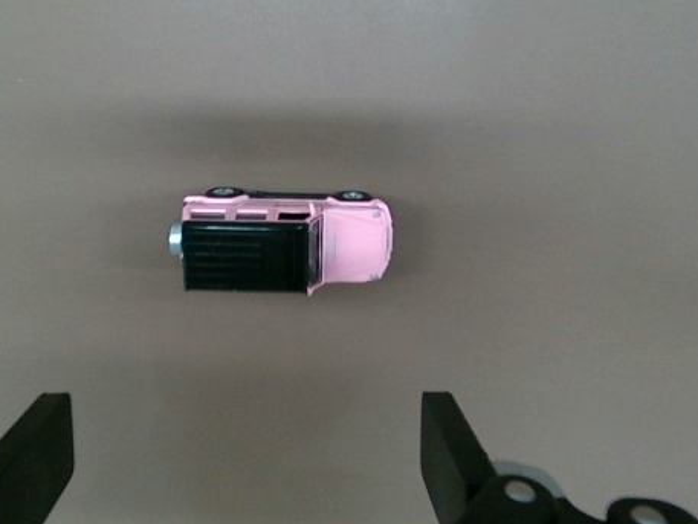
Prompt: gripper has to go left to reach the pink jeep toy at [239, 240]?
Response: Yes.

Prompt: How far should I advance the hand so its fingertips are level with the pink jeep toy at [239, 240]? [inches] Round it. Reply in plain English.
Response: Only counting the approach direction, the pink jeep toy at [239, 240] is forward of the fingertip plane by 6 inches.

